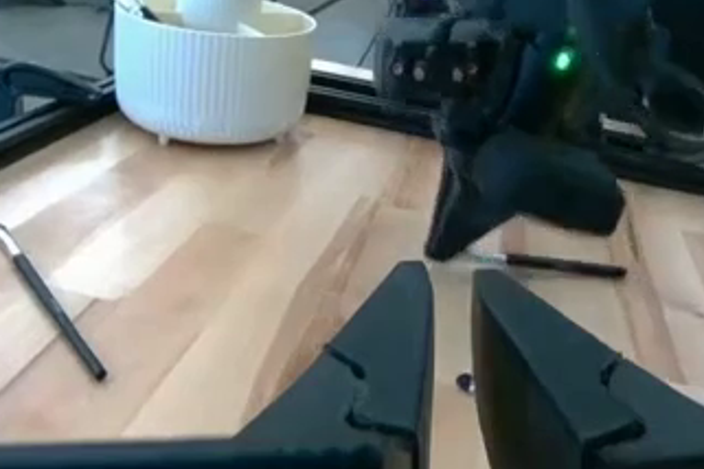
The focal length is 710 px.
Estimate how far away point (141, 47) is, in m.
0.489
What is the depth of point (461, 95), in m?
0.341
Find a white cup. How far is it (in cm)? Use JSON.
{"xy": [218, 5], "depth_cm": 51.1}
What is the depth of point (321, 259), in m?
0.408
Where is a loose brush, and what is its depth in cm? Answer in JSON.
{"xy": [49, 299], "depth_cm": 32.9}
